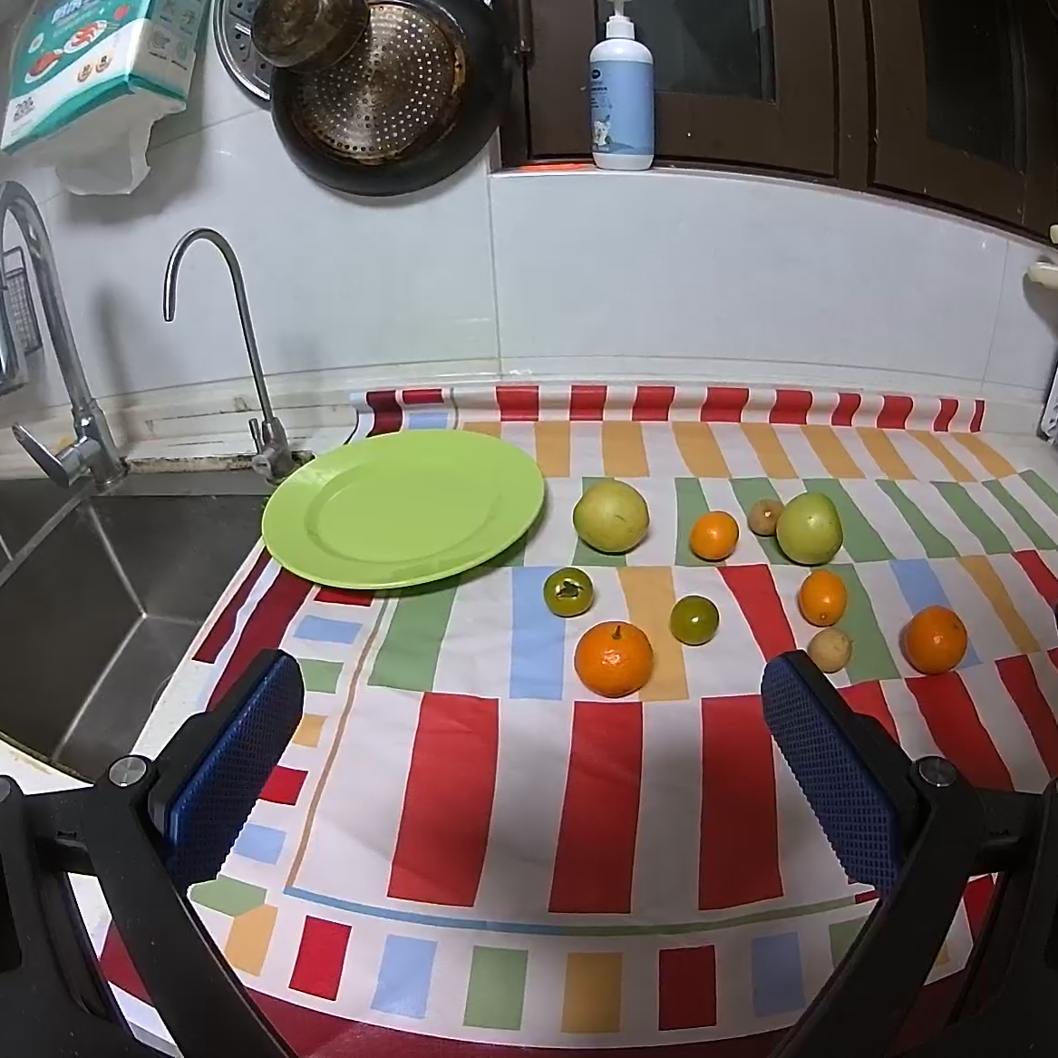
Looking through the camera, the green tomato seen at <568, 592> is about 0.323 meters away.
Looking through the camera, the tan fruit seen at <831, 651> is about 0.269 meters away.
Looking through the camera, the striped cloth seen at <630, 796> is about 0.229 meters away.
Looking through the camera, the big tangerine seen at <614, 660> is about 0.267 meters away.
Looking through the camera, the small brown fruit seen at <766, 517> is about 0.376 meters away.
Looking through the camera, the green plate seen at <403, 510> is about 0.425 meters away.
